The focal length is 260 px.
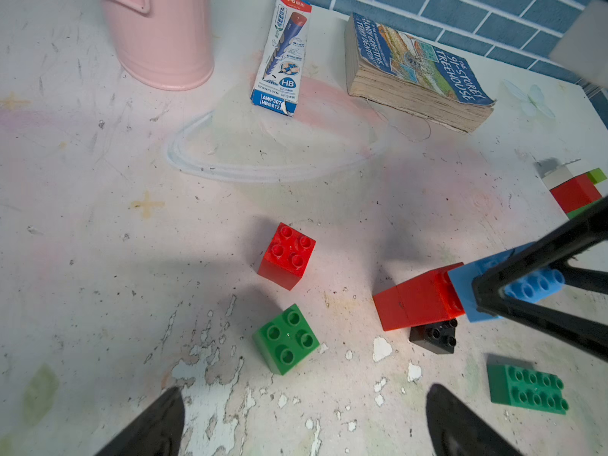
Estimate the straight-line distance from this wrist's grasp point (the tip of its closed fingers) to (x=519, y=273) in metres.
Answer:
0.102

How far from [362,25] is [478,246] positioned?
312 millimetres

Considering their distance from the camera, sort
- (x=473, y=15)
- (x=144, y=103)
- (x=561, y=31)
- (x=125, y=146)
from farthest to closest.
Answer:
1. (x=561, y=31)
2. (x=473, y=15)
3. (x=144, y=103)
4. (x=125, y=146)

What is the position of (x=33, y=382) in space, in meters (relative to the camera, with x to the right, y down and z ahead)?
(-0.168, 0.090, 0.154)

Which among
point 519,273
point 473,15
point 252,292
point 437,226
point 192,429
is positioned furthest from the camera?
point 473,15

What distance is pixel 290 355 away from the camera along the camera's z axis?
162mm

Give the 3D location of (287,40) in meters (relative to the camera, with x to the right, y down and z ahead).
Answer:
(-0.020, -0.215, 0.328)

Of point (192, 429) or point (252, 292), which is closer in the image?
point (192, 429)

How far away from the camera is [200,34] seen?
0.248 meters

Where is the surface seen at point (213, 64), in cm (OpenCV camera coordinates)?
(-10.1, -17.0, 29.7)

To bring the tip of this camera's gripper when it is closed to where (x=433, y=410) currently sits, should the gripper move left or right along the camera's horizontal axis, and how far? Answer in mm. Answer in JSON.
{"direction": "right", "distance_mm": 43}

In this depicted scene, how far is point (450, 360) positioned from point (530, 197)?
0.279 meters

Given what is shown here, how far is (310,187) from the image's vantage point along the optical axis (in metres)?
0.269

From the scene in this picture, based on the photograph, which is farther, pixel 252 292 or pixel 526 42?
pixel 526 42

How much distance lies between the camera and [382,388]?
0.207 m

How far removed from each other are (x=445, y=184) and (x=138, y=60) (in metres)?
0.356

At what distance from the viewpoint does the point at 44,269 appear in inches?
7.08

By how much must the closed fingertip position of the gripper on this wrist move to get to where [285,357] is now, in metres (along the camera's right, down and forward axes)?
(-0.012, 0.023, 0.070)

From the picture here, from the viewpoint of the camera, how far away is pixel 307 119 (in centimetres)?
30.6

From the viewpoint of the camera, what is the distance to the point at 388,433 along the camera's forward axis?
194 mm

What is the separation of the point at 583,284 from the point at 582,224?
72mm

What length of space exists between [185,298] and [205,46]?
8.93 inches

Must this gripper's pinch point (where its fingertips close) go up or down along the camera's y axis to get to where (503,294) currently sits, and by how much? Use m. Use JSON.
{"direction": "up", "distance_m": 0.027}

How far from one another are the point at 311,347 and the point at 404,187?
8.49 inches

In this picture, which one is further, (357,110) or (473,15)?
(473,15)

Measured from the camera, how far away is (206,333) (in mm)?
190

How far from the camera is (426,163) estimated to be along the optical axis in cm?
33.4
